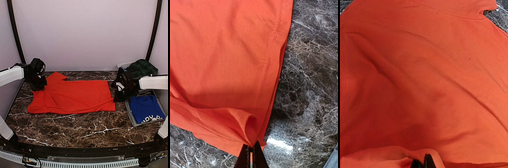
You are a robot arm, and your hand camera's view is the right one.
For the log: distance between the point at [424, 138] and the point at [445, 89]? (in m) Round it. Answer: 0.09 metres
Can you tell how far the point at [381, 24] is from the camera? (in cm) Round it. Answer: 20 centimetres
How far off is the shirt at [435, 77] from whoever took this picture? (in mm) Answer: 217 millimetres
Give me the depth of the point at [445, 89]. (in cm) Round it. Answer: 22 centimetres
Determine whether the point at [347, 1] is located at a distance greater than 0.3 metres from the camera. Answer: no
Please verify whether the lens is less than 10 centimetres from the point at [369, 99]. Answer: no
